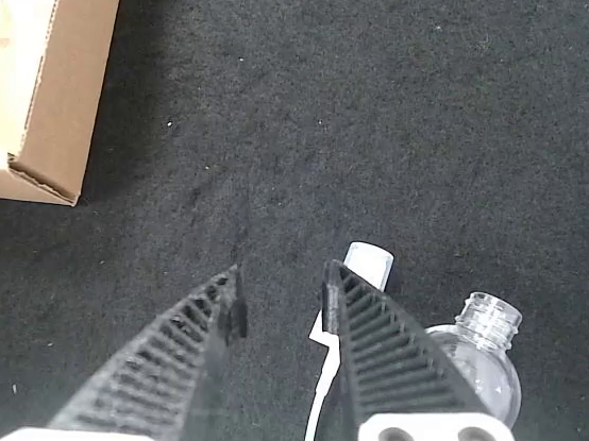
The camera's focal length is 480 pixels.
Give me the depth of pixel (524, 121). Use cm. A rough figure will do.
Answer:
Pixel (524, 121) sits about 22 centimetres away.
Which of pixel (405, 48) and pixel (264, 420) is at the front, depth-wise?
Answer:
It looks like pixel (264, 420) is nearer.
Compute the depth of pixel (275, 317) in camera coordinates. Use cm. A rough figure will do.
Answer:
I'd say 20 centimetres.
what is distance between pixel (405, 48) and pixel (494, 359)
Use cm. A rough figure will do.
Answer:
My estimate is 14 centimetres.
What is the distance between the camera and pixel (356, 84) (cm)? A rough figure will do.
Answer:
Estimated at 22 centimetres.
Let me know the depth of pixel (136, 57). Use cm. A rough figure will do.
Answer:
Roughly 23 centimetres.
